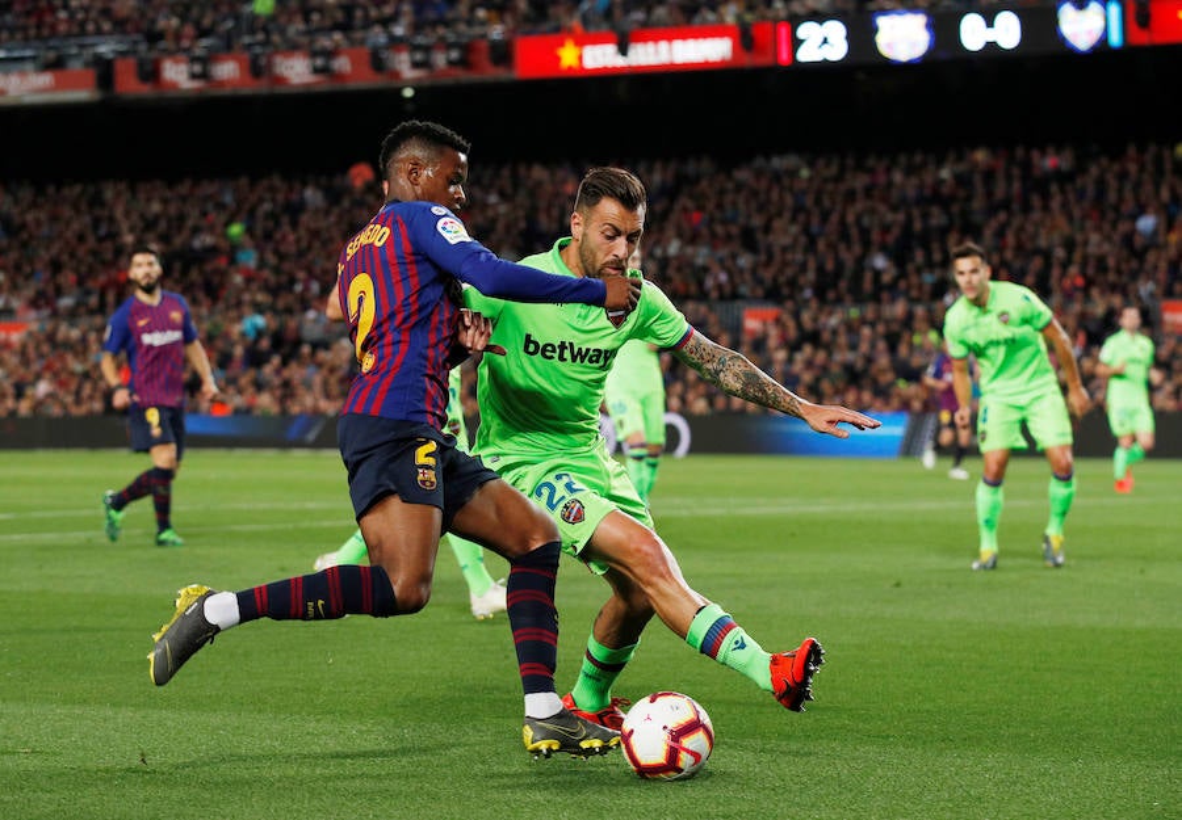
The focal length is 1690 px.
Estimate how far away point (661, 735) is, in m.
5.19
